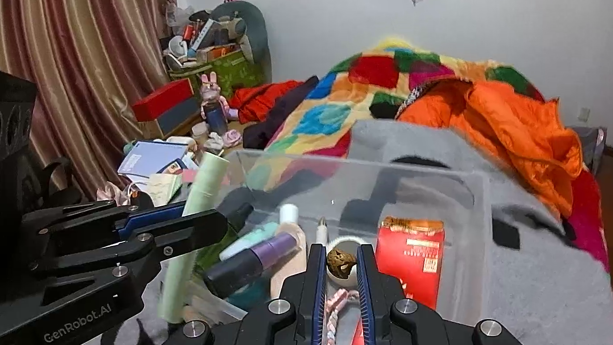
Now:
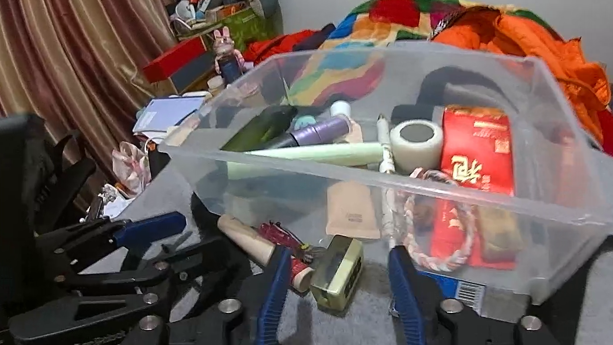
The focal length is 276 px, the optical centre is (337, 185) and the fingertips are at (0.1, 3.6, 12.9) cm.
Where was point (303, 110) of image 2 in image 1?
[259, 205]
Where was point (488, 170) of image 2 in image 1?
[412, 290]
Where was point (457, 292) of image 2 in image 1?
out of view
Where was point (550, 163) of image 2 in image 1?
[476, 283]
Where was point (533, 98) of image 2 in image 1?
[474, 211]
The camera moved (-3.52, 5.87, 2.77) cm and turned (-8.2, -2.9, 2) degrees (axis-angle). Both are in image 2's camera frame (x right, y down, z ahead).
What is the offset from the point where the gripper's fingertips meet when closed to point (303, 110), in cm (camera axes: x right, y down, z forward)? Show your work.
Same point in image 1: (259, 205)
Lens distortion: small
Corrected for the turn = (259, 205) rotated by (8.2, 2.9, -2) degrees = (274, 168)
Disparity in y = 168 - 110 = 58 px
Pixels from centre = 168 - 185 = -17 px
Depth = (focal length * move down - pixels from centre * move ahead) / disparity = (276 * 5.87 - (-17) * 2.77) / 58 = (1620.12 - (-47.09)) / 58 = 1667.21 / 58 = 28.7 cm
Right of the camera ~ -3.6 cm
Down from the camera ~ -8.0 cm
From the fingertips = (right, down, depth) - fingertips = (-3.6, -8.0, 28.7) - (0.1, 3.6, 12.9) = (-3.7, -11.6, 15.8) cm
Between the fingers? no
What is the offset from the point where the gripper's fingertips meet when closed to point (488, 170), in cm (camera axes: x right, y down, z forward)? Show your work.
Same point in image 1: (412, 290)
Lens distortion: too large to triangulate
Estimated depth ~ 17.1 cm
Right of the camera ~ 10.5 cm
Down from the camera ~ -1.0 cm
From the fingertips = (right, down, depth) - fingertips = (10.5, -1.0, 17.1) - (0.1, 3.6, 12.9) = (10.4, -4.6, 4.2) cm
Between the fingers? no
